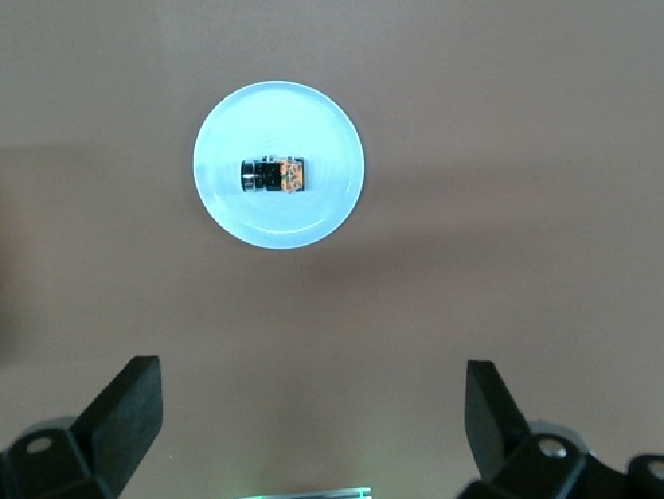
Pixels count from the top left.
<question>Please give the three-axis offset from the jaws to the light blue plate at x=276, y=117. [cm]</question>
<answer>6.9 centimetres left, 8.4 centimetres up and 41.9 centimetres forward in the hand's frame.</answer>
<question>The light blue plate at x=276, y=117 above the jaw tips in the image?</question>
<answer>Yes.</answer>
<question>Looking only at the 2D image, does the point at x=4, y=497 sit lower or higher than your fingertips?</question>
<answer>The point at x=4, y=497 is lower in the 2D image.</answer>
